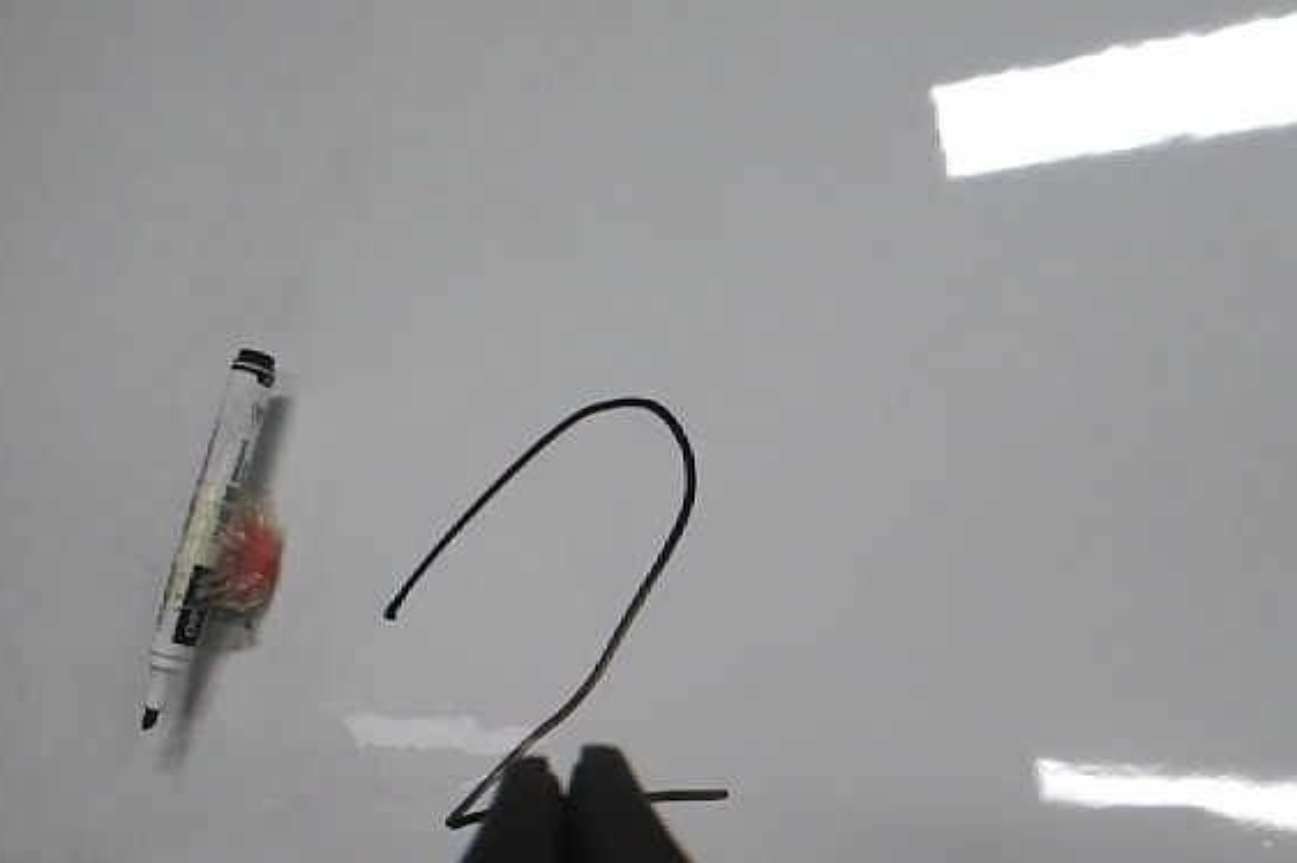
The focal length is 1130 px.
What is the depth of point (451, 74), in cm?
42.1
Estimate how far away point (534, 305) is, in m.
0.38
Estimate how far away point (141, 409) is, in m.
0.46
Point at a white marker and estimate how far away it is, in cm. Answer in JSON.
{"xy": [252, 370], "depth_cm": 40.0}
